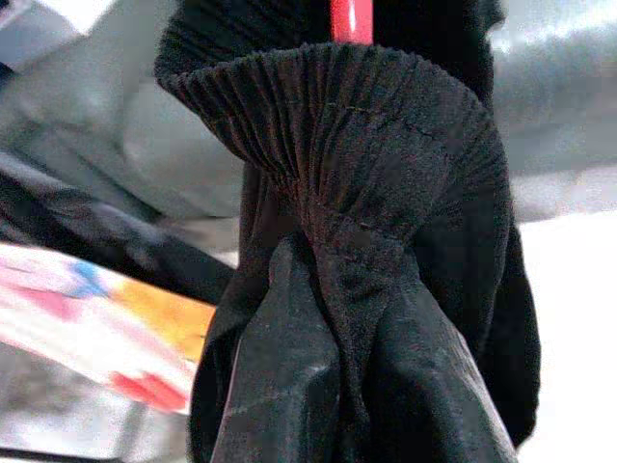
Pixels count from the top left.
Need to know if the spot at (469, 103) is further from the camera than the spot at (11, 127). no
In this picture, how far from the camera is the spot at (433, 140)? No need to be exact. approx. 7 centimetres
Distance of the spot at (371, 146) from the lens? No need to be exact. approx. 6 centimetres
